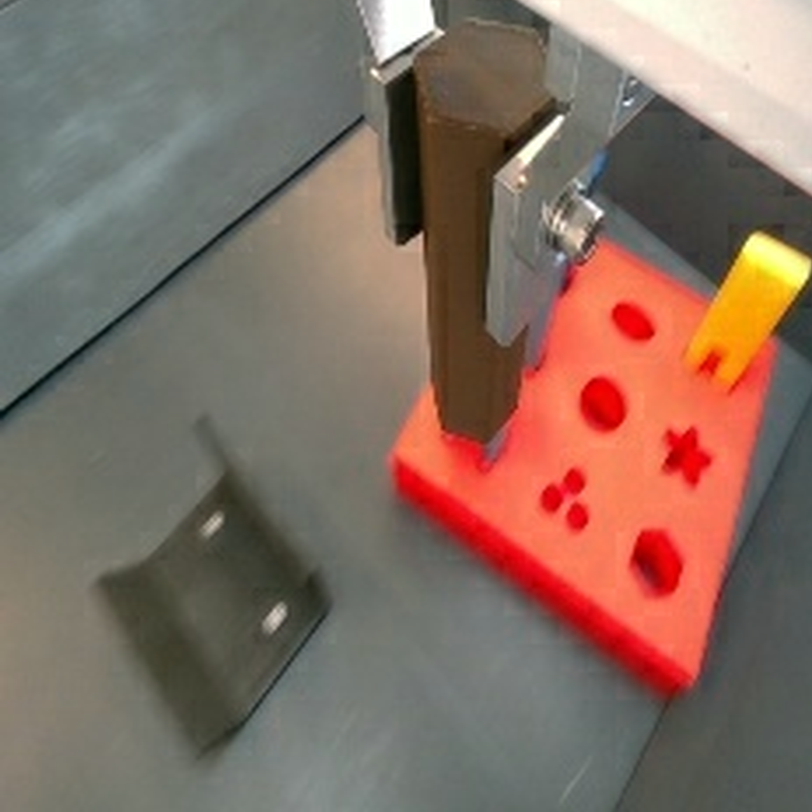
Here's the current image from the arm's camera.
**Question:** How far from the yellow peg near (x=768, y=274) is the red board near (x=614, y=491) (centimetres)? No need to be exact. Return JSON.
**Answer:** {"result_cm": 15}

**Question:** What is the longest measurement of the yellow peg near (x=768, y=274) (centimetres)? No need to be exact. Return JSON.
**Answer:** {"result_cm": 10}

